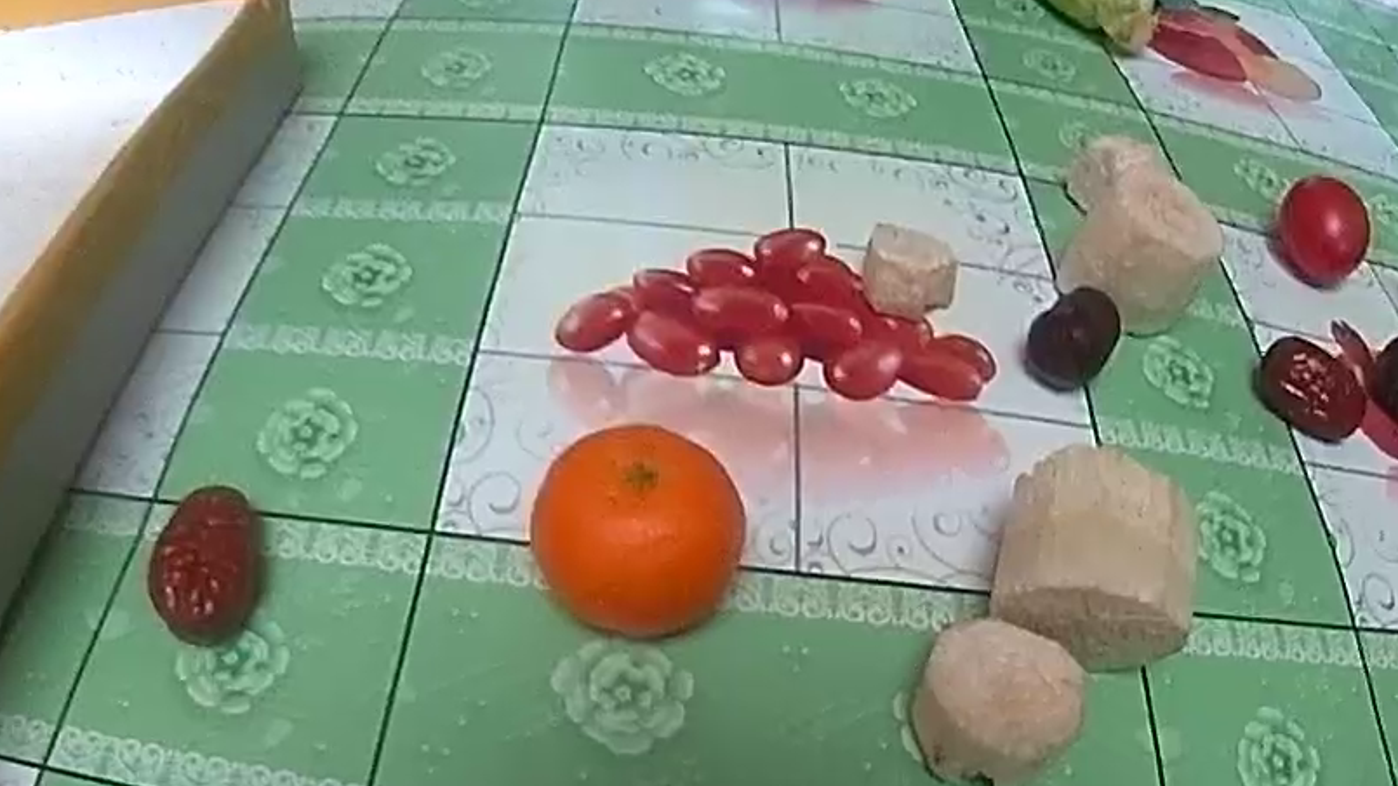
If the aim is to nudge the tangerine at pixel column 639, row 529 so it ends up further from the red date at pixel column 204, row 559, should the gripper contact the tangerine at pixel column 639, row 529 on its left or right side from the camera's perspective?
left

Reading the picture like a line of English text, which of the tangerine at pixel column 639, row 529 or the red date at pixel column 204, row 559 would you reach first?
the red date

